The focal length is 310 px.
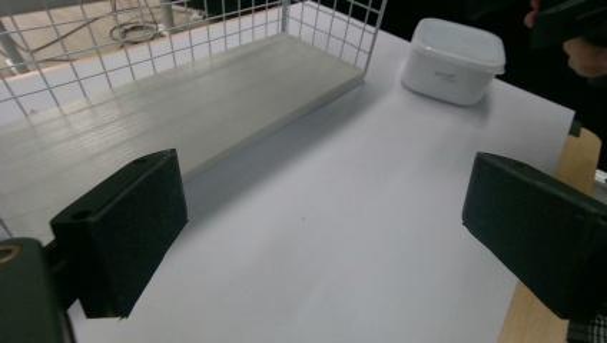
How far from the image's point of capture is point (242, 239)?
0.235m

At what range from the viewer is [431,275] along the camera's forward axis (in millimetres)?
234

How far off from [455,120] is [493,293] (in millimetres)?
229

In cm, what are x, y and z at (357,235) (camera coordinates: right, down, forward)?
(4.3, 5.1, 25.0)

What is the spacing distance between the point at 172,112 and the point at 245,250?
166 mm

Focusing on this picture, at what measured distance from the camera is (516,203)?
7.8 centimetres

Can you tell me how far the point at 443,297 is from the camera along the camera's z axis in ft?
0.729

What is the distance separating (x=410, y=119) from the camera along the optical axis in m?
0.378

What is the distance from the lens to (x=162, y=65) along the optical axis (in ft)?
1.275

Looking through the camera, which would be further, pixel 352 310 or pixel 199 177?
pixel 199 177

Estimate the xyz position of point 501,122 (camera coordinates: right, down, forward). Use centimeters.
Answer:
(25.7, -6.4, 40.0)

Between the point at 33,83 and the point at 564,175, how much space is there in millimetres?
598

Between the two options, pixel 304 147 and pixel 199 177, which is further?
pixel 304 147

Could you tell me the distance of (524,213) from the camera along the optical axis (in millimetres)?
76

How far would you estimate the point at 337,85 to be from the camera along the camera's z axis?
38.1 cm

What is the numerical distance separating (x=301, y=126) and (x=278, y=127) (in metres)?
0.029

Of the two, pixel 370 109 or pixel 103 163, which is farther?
pixel 370 109

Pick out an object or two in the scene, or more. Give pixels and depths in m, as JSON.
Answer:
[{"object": "small white lidded tub", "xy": [453, 60], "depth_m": 0.371}]
